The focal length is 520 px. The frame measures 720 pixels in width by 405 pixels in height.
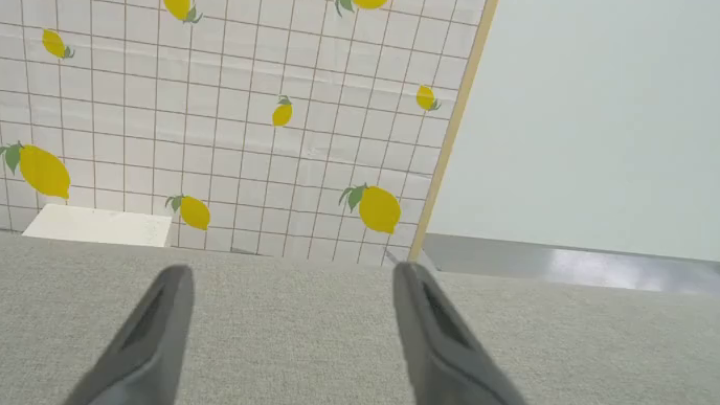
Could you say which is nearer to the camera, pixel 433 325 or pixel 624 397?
pixel 433 325

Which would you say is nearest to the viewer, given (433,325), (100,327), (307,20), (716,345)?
(433,325)

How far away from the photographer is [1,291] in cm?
29.5

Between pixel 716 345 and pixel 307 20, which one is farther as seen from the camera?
pixel 307 20

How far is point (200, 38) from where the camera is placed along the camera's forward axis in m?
0.778

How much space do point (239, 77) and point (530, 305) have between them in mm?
576

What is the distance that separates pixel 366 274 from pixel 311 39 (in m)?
0.512

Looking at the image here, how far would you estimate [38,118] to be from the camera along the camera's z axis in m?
0.766

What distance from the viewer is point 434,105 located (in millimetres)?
908

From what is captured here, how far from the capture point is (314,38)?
2.687 feet

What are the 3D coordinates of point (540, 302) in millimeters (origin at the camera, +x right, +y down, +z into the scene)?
(145, 83, 443)

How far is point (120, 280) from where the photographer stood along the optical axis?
0.336 m

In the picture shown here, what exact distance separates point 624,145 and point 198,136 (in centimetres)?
92.7

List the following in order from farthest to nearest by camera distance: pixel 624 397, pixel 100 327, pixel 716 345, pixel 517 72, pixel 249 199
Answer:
pixel 517 72 > pixel 249 199 > pixel 716 345 > pixel 624 397 > pixel 100 327

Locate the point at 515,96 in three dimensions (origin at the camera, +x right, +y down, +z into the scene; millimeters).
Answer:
(307, -213, 1124)

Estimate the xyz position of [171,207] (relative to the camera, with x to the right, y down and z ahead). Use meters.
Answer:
(-0.337, 0.006, 0.879)

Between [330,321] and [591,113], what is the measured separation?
1.010 m

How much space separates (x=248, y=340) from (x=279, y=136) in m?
0.604

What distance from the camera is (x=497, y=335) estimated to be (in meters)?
0.377

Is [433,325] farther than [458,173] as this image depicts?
No

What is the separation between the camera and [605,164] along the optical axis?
1242 millimetres

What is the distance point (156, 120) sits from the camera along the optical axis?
812 millimetres

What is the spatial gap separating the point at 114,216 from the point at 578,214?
1.027 metres
